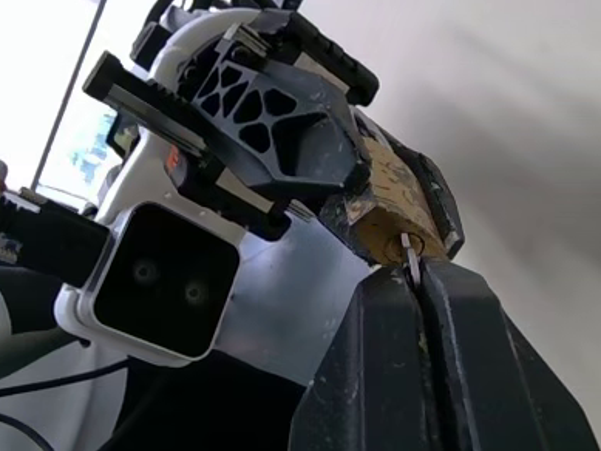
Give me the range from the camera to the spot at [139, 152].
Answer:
19.3 cm
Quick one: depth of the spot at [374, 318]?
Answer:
7.2 cm
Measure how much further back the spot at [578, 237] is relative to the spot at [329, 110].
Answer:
8.8 cm
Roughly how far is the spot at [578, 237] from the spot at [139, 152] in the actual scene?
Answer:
15.0 cm
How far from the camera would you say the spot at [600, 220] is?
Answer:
20.0 cm
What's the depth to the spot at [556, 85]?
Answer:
23.9 cm
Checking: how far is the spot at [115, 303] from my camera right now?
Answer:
18.1 cm
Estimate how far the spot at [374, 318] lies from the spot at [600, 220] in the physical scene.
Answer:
15.9 cm
